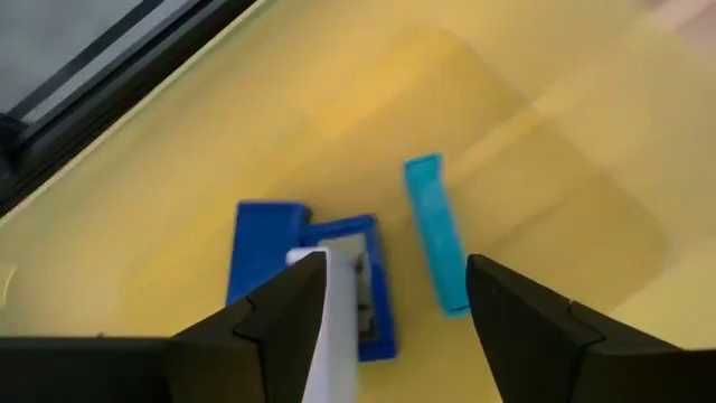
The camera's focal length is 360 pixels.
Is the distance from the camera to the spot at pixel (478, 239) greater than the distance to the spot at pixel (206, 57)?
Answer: nope
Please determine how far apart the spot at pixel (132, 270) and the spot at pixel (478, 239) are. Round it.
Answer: 19 centimetres
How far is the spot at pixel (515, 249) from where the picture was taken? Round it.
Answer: 16 centimetres
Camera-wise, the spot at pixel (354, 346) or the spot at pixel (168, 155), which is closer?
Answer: the spot at pixel (354, 346)
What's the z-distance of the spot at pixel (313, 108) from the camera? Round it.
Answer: 20 centimetres
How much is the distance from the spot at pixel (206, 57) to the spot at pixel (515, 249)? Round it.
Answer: 21 centimetres
